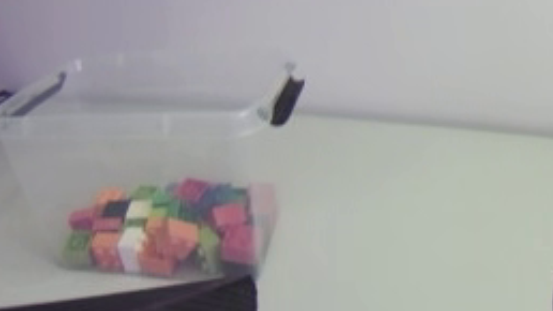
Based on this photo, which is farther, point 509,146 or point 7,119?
point 509,146

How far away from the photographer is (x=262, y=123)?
357 mm

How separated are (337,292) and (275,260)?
0.257 feet

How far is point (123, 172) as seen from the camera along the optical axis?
0.400 m

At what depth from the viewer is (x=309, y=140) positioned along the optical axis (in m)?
0.714

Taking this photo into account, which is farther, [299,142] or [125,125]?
[299,142]

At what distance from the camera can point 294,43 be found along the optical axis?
0.764m

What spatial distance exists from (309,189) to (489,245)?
22.6 cm

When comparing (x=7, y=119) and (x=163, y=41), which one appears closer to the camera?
(x=7, y=119)

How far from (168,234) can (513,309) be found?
31.4cm

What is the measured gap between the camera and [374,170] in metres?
0.617

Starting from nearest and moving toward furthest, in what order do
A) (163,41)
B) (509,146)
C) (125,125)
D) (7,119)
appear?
(125,125) → (7,119) → (509,146) → (163,41)

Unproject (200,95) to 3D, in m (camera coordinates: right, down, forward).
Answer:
(-0.085, -0.065, 0.531)

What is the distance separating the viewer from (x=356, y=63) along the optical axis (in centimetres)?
74.1

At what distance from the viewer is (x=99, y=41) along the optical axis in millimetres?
907

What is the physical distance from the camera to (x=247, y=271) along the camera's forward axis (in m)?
0.439

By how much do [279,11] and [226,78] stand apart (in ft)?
0.912

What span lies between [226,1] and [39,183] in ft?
1.511

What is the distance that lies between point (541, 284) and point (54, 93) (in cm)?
54.6

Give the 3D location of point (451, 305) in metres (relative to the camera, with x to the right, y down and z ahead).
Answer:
(0.148, 0.133, 0.392)

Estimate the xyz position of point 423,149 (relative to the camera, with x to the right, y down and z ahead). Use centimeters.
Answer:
(20.5, -0.9, 66.2)

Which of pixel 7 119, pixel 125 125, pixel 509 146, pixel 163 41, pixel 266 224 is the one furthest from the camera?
pixel 163 41

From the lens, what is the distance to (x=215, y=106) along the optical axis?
1.744 ft
